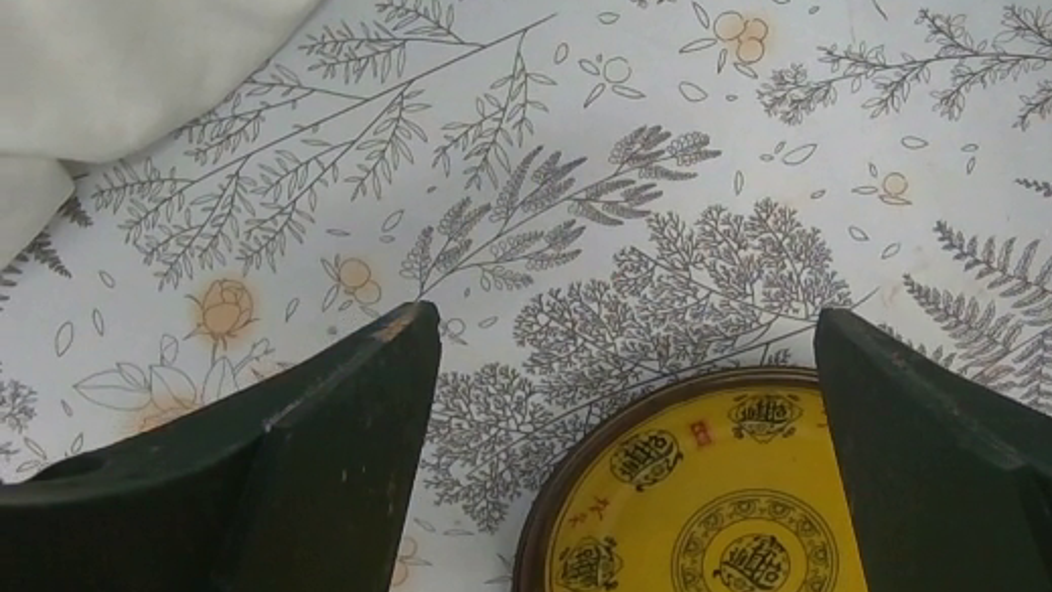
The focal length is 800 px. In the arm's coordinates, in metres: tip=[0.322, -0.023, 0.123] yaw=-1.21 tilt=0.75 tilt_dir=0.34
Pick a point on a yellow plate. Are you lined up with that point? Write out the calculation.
Yellow plate: at (686, 574)
Where the gripper would land if lowered vertically: (623, 240)
Error right in the picture: about 0.021 m
Error up in the picture: about -0.111 m
Picture right, in the arm's axes = (cos(yaw), sin(yaw)) = (cos(-1.21), sin(-1.21)) = (0.353, -0.936)
Picture up, in the arm's axes = (-sin(yaw), cos(yaw)) = (0.936, 0.353)
Move = error right * picture right + error up * picture up = 0.021 * (0.353, -0.936) + (-0.111) * (0.936, 0.353) = (-0.096, -0.059) m
Goal = tip + move = (0.322, -0.023) + (-0.096, -0.059) = (0.226, -0.082) m
Distance to move = sqrt((-0.096)^2 + (-0.059)^2) = 0.113 m
Lined up (within 0.02 m)? 0.113 >= 0.02, so no
